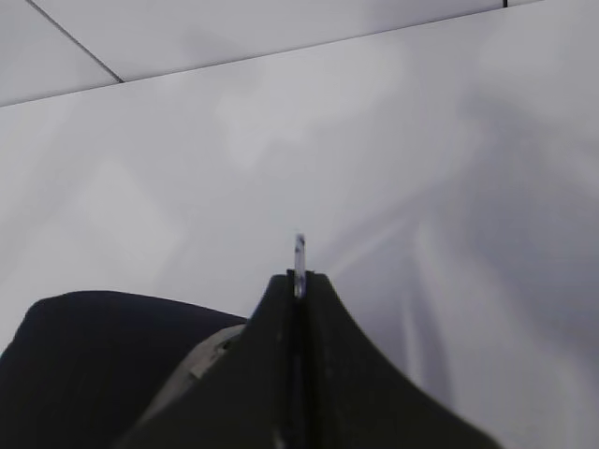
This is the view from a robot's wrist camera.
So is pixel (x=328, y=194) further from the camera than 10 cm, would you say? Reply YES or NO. YES
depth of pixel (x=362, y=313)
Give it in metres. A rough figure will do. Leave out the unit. 0.31
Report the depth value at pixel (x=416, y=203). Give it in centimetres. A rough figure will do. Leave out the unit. 32
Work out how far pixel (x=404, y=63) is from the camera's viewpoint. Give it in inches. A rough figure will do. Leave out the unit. 14
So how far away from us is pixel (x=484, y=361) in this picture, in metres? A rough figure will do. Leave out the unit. 0.27
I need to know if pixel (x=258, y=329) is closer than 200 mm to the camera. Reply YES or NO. YES
